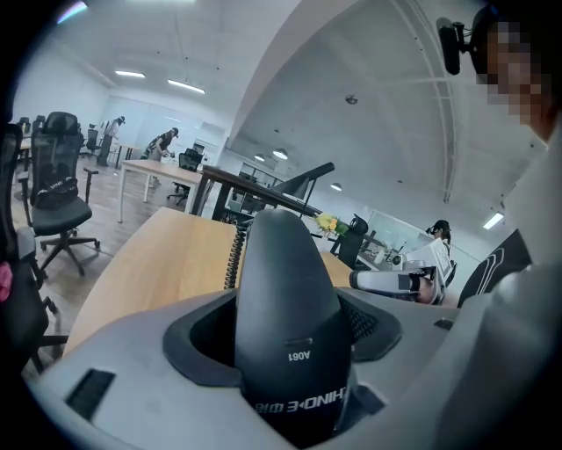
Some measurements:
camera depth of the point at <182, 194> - 258.8 cm
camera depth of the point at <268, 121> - 363.9 cm
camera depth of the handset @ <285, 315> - 6.4 cm
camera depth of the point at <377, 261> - 151.6 cm
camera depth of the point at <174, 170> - 143.2 cm
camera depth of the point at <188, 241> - 41.3 cm
